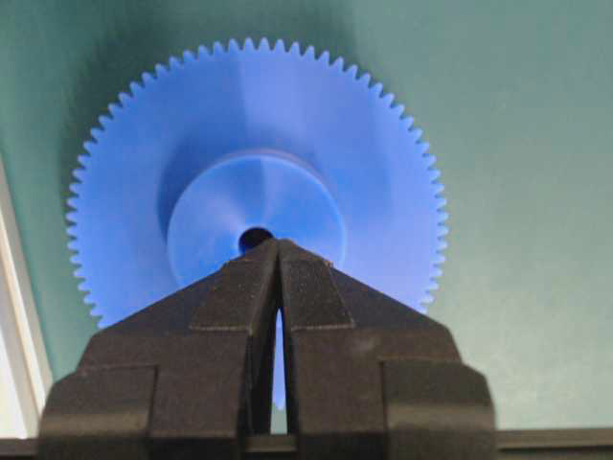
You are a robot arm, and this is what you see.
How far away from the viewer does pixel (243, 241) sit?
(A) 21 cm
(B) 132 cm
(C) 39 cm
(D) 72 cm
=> A
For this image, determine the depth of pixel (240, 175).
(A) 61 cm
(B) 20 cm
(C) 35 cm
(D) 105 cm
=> B
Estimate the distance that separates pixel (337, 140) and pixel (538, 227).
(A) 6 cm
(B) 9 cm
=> B
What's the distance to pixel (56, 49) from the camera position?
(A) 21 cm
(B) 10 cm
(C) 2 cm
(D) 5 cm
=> A
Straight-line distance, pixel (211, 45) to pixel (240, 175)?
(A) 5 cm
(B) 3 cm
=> A
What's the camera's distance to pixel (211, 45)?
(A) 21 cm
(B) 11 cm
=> A
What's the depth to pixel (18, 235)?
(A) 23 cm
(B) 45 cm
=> A
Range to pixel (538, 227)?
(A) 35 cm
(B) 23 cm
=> B
